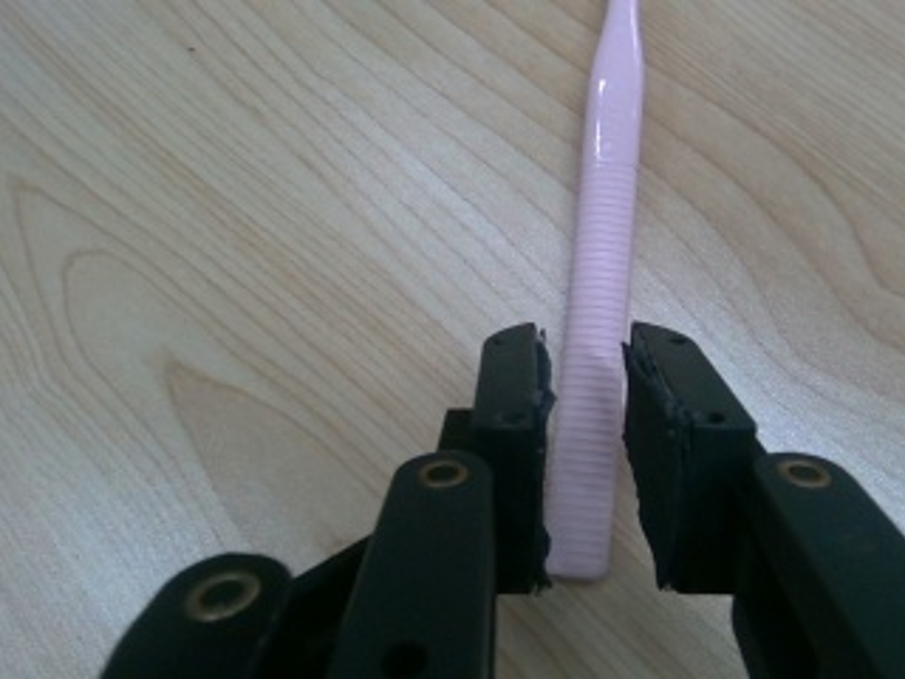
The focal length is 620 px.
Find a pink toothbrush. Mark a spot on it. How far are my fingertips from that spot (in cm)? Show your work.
Where the fingertips would meet: at (578, 386), depth ≈ 11.2 cm
Pink toothbrush: at (603, 256), depth ≈ 13.3 cm
Forward = object depth − fingertip depth = 13.3 − 11.2 = 2.1 cm
Right of the fingertips ≈ 0.7 cm
Down from the fingertips ≈ -2.7 cm
Straight-line distance = √(forward² + right² + down²) = √(2.1² + 0.7² + (-2.7)²) = 3.5 cm
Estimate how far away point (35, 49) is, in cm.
17.2
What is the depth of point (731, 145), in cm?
14.5
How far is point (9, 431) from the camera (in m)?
0.139
